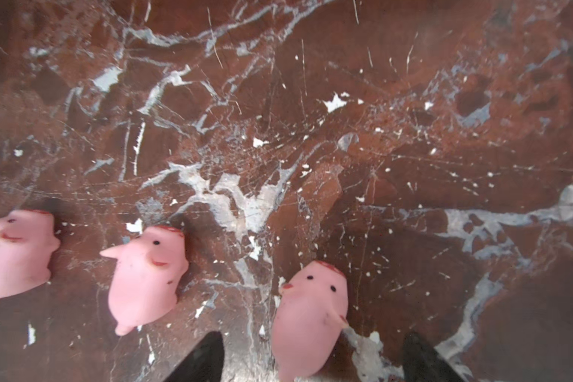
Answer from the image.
- To nest the pink pig near (310,321) onto the endmost pig near (18,241), which horizontal direction must the pink pig near (310,321) move as the camera sees it: left or right?
= left
- Which of the endmost pig near (18,241) or the pink pig near (310,321) has the larger y coordinate if y increases upward in the image?
= the endmost pig
- Horizontally speaking, is the pink pig near (310,321) between the endmost pig near (18,241) and the left edge of the image?
= no
